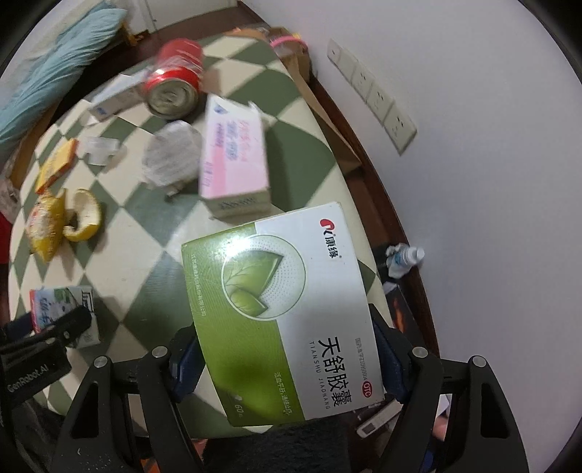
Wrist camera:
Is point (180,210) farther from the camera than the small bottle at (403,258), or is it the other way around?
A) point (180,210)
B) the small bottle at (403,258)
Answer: B
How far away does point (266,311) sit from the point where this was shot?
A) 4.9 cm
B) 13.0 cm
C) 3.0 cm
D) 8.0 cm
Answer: D
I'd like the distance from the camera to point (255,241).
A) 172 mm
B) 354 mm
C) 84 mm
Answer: C
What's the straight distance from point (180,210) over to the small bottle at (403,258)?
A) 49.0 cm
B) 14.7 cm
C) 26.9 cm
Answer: A
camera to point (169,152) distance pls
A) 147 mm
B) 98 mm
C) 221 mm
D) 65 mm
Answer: A
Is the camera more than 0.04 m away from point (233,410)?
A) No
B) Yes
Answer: B
